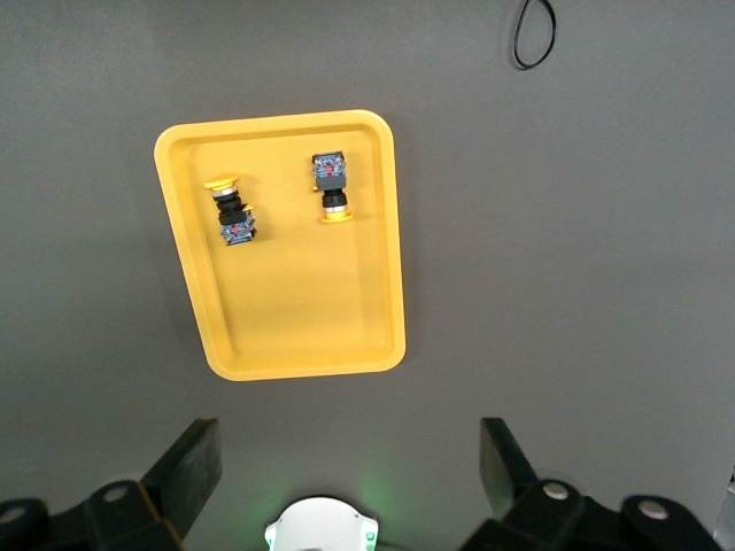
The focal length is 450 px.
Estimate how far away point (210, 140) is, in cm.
52.5
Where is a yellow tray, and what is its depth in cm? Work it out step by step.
Position in the image: (302, 301)
Edges: (271, 117), (291, 377)
Size in pixels = sqrt((291 - 271)^2 + (377 - 117)^2) = 261 px
True size: about 34.3 cm
Distance from the camera = focal length * true size / size in pixels = 450 * 34.3 / 261 = 59.1 cm
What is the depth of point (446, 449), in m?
0.70
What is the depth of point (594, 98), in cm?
50.3
